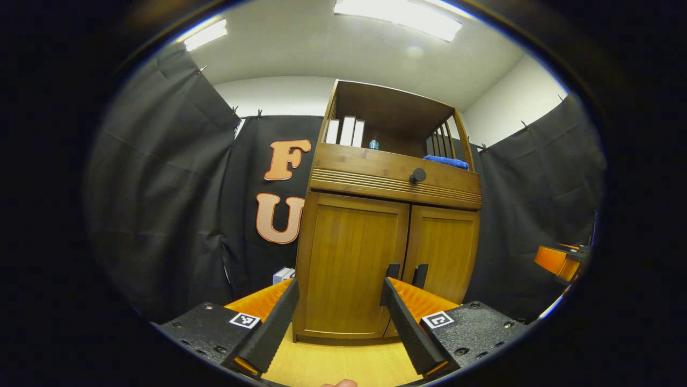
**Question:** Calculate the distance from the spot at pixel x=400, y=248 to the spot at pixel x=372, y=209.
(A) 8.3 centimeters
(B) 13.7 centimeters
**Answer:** B

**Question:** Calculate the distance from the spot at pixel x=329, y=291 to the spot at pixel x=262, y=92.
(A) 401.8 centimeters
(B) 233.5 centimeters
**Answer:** B

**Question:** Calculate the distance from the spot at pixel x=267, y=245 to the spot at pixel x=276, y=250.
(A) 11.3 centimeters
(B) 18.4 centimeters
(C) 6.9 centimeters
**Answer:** C

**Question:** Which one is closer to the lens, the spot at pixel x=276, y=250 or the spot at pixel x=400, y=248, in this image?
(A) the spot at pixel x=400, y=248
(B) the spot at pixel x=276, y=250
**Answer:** A

